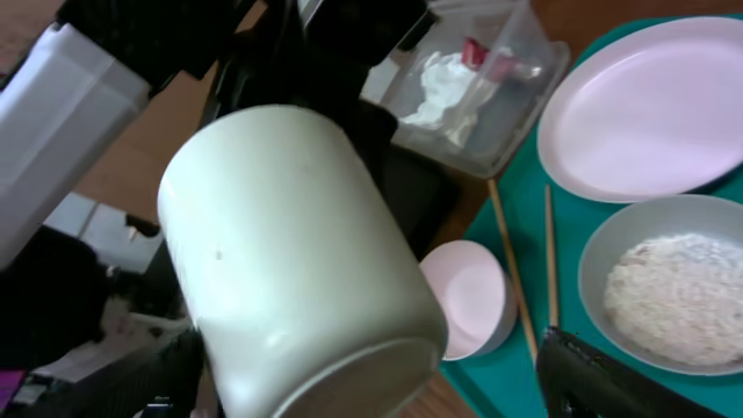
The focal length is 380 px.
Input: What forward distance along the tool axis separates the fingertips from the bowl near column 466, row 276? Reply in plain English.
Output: Along the gripper's pointing direction, the bowl near column 466, row 276 lies ahead of the fingertips by 27.2 centimetres.
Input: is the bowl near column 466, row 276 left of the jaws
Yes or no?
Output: No.
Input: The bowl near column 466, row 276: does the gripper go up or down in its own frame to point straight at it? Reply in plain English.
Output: In gripper coordinates, pointing straight at the bowl near column 466, row 276 requires the gripper to move down.
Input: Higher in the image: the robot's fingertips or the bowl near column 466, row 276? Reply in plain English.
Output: In the image, the bowl near column 466, row 276 appears higher than the robot's fingertips.
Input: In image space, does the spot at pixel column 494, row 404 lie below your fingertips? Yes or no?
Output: Yes.
